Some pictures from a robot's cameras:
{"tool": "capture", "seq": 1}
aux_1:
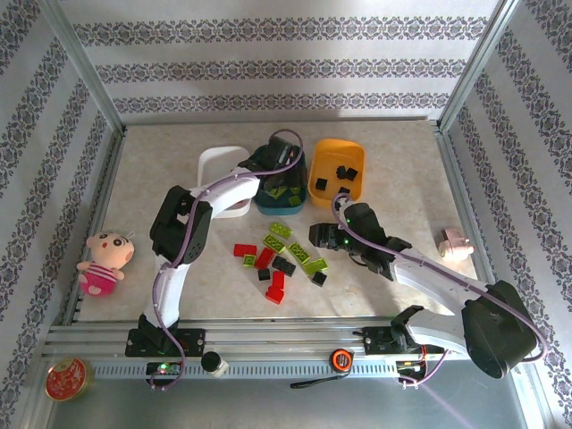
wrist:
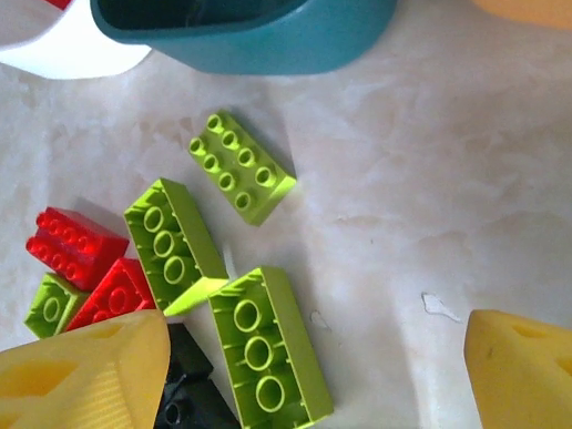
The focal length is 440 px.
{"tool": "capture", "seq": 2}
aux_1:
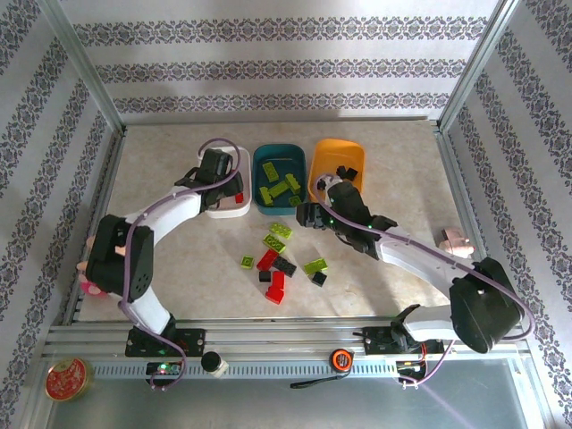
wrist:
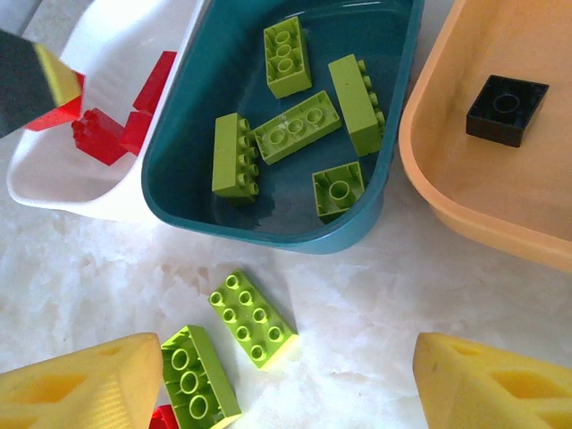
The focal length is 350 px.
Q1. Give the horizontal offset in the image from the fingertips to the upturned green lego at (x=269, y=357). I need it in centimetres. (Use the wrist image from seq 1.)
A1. My estimate is 1.9cm left.

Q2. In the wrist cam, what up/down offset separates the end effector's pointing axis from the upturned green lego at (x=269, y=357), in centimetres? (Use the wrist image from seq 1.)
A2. A correction of 7.2cm down.

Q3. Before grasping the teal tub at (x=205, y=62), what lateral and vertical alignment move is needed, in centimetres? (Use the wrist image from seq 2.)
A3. Just 6.3cm left and 6.3cm up.

